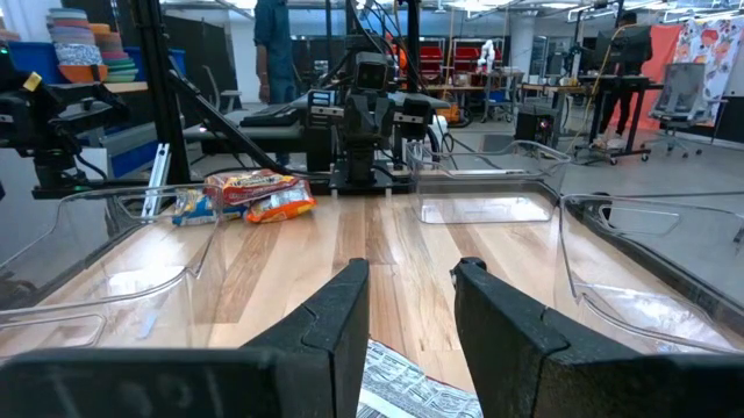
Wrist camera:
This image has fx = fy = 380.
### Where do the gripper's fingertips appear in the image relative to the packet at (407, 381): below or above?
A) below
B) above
B

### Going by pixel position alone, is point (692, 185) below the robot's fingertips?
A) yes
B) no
B

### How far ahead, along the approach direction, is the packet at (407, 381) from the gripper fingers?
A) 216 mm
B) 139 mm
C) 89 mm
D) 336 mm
B

